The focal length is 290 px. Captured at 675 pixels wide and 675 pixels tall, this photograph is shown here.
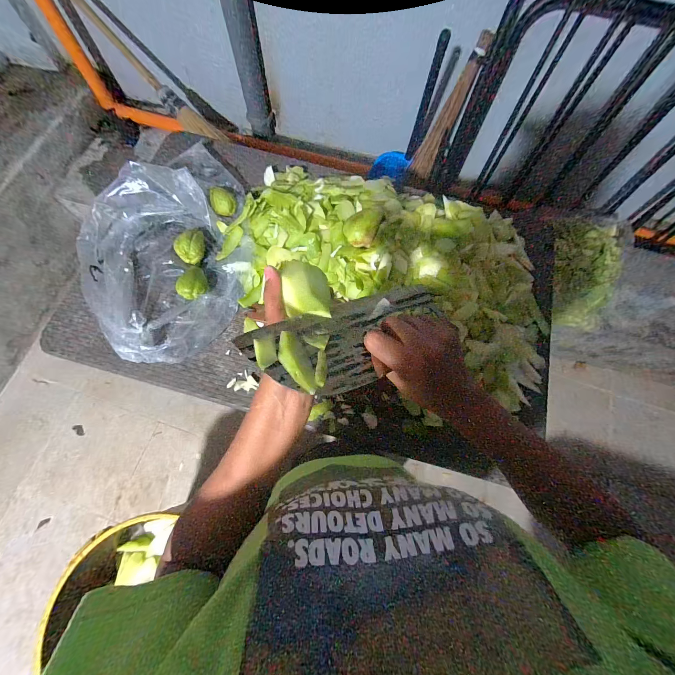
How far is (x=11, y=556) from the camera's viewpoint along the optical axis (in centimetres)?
110.7

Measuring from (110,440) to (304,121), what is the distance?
165.8 centimetres

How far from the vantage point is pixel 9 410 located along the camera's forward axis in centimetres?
128.3

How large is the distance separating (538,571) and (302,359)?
21.8 cm

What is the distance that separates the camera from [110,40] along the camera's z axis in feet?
3.832

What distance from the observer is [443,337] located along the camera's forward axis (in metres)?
0.670

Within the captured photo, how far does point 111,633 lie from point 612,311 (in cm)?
169.5

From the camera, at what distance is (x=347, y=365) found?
0.855 feet

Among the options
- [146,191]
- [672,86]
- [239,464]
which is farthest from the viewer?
[672,86]

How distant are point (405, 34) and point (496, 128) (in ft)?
1.456

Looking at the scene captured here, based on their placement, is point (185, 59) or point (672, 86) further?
point (185, 59)

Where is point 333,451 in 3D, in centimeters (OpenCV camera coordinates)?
(-0.8, 24.8, 63.3)

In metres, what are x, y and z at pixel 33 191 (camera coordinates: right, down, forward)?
(-1.281, -0.615, 1.225)

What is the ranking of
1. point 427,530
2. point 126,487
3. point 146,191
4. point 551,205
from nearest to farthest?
point 427,530, point 146,191, point 551,205, point 126,487

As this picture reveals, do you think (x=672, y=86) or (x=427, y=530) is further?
(x=672, y=86)

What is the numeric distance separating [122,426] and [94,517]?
1.144ft

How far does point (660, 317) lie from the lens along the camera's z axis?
46.39 inches

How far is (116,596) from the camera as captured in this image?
227 millimetres

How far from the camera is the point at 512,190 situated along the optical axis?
3.761 feet

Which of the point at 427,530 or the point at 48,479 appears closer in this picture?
the point at 427,530

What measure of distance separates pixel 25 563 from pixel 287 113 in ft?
6.898

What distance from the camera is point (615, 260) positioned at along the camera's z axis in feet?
3.446

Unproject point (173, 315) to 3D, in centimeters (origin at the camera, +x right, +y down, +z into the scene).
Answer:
(-39.2, -5.3, 69.5)
